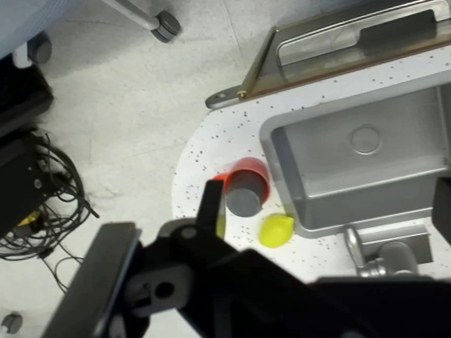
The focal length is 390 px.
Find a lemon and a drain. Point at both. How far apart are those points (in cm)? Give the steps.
Lemon: pixel (276, 231), depth: about 50.2 cm
Drain: pixel (365, 140), depth: about 53.0 cm
Offset across the image: about 17.1 cm
Depth offset = 53.0 - 50.2 = 2.8 cm
Straight-line distance = sqrt(offset across the image^2 + depth offset^2) = sqrt(17.1^2 + 2.8^2) = 17.3 cm
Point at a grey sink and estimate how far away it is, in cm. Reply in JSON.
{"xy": [402, 143], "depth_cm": 52.3}
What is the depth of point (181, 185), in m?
0.527
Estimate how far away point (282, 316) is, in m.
0.075
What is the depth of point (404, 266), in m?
0.483
